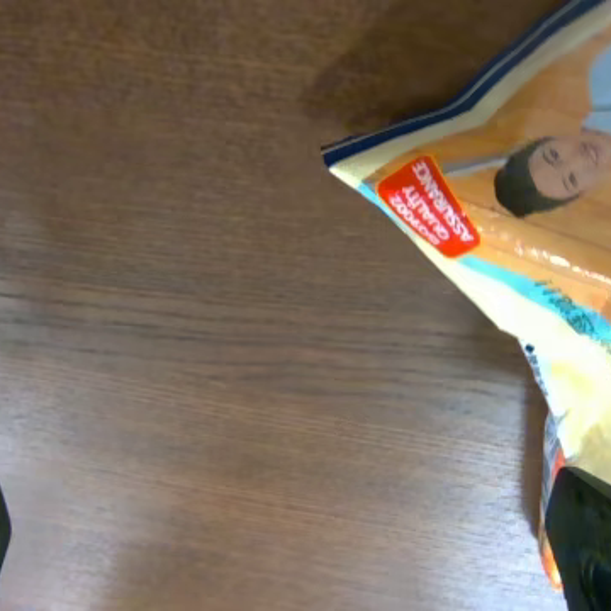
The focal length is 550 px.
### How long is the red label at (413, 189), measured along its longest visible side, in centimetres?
2.8 cm.

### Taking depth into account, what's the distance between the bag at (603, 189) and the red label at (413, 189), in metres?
0.046 m.

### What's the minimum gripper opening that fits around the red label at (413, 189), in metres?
0.014 m.

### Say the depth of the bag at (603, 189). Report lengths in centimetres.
13.4 cm.

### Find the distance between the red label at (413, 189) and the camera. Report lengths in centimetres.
14.3 cm.

